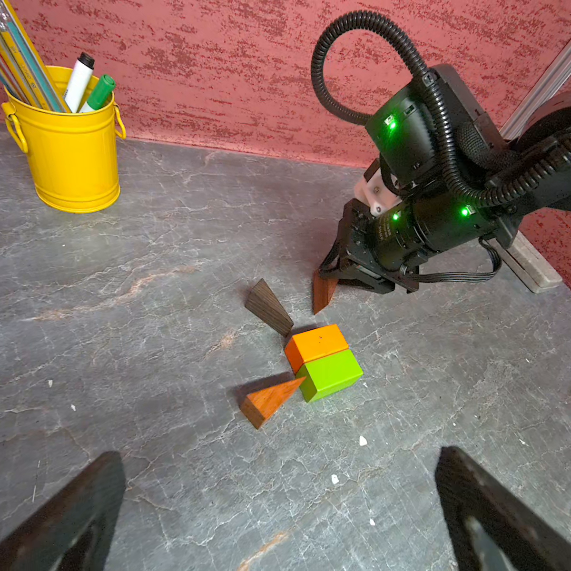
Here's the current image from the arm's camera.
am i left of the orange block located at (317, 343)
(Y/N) Y
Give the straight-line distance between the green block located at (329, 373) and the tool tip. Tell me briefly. 23.7 cm away.
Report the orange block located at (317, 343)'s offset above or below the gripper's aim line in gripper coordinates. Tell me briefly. It's 12.0 cm down.
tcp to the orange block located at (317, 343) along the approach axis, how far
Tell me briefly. Approximately 21.6 cm.
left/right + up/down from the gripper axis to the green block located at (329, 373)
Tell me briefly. It's 5.0 cm right and 13.5 cm down.
